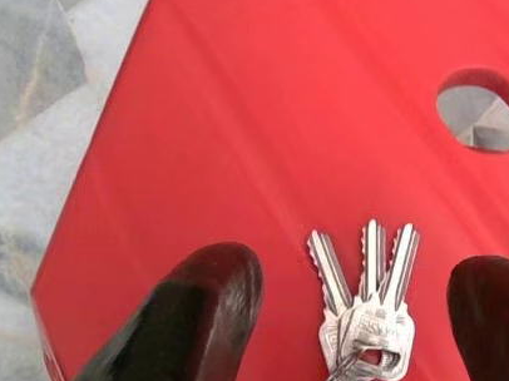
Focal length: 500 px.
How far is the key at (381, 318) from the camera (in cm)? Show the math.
Physical span ≈ 4.5 cm
Endpoints: (369, 374), (402, 229)
Span in pixels = √((402 - 369)² + (374 - 229)²) = 149 px
Distance from the camera = focal length × physical span / span in pixels = 500 × 4.5 / 149 = 15.1 cm
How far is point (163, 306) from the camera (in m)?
0.070
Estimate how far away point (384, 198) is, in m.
0.161
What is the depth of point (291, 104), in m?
0.175
